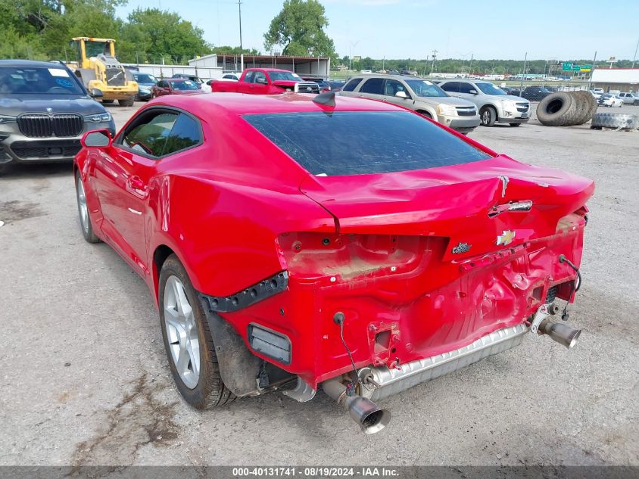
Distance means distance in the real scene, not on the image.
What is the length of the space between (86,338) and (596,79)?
80.8 m

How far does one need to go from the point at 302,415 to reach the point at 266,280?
104cm

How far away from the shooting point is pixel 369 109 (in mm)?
3410

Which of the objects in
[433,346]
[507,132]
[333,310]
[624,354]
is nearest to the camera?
[333,310]

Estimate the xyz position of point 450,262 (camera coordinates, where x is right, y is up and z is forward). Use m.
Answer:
(0.57, -0.10, 2.20)

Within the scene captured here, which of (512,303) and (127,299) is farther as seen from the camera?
(127,299)

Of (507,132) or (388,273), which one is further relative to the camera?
(507,132)

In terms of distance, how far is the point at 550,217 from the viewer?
250cm

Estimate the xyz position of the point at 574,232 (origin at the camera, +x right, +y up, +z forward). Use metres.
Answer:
(1.43, 0.04, 2.81)

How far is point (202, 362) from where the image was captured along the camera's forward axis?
247 cm

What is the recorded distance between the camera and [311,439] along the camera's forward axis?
2.52 metres

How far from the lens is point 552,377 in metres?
3.09

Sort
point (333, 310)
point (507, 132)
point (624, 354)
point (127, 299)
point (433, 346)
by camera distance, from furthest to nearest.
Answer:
point (507, 132)
point (127, 299)
point (624, 354)
point (433, 346)
point (333, 310)

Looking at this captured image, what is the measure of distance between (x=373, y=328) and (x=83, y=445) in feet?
5.04

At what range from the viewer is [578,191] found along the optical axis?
252cm

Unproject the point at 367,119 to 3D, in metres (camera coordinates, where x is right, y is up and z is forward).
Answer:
(0.31, 0.77, 3.23)

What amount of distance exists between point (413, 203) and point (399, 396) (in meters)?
1.35

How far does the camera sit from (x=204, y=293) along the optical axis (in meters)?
2.38

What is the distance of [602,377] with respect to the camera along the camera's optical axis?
310cm

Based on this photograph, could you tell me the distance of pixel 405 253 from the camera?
2145mm

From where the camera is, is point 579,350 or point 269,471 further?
point 579,350

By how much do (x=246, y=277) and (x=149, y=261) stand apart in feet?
4.01

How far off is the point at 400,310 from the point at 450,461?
797mm
